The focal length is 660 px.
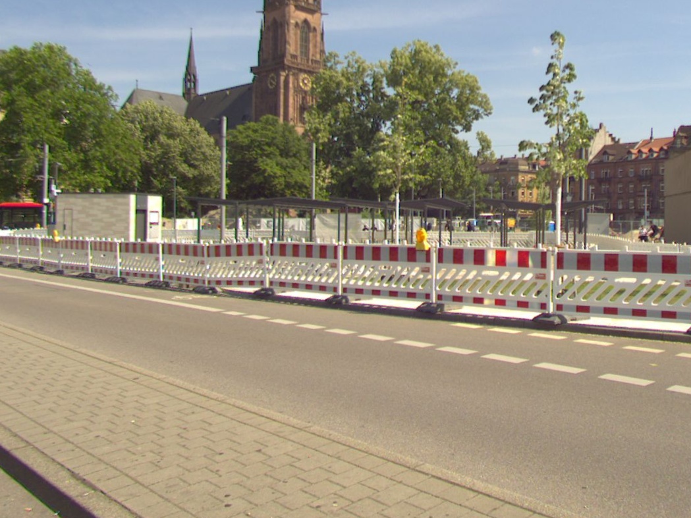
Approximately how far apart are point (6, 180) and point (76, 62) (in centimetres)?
1477

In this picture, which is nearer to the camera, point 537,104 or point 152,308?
point 152,308

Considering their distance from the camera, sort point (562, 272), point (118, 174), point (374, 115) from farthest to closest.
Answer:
point (118, 174), point (374, 115), point (562, 272)

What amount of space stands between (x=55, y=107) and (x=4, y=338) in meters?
73.0

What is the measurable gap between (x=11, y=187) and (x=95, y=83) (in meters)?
13.9

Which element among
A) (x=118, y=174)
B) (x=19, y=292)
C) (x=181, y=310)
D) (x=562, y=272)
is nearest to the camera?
(x=562, y=272)

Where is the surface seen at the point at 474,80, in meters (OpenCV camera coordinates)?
(13.94, -18.71, 68.72)

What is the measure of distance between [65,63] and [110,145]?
32.4ft

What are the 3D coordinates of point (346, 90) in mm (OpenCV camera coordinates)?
(164, -17538, 69866)

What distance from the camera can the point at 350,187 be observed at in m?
72.5

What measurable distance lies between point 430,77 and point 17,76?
143 feet

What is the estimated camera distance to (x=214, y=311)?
39.6 feet

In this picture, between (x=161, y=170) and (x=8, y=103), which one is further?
(x=161, y=170)

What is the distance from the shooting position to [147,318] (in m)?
11.3

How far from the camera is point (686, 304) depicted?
45.4 feet

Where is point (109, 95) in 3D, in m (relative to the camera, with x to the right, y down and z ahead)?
(-26.58, -18.28, 78.79)

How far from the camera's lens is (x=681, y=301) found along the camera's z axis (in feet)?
50.1

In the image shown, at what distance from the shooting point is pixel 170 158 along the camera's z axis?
3220 inches

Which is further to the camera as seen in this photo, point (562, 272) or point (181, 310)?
point (181, 310)

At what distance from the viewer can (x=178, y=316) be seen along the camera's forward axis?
11.4 metres

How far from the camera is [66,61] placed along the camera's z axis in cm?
7920

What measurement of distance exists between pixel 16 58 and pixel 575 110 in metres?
74.4

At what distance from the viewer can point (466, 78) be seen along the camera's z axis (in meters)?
64.5
